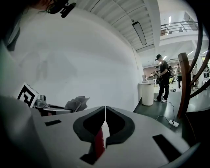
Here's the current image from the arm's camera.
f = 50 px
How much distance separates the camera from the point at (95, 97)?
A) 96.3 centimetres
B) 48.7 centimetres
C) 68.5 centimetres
B
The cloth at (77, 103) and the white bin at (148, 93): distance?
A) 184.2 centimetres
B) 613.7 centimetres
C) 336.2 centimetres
A
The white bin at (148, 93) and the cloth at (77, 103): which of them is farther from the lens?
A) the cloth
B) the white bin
B
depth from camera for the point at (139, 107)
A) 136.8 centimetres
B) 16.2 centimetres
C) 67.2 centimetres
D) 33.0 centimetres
A
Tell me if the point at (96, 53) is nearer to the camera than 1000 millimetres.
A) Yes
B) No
A
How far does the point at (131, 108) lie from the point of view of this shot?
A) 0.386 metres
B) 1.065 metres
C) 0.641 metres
B
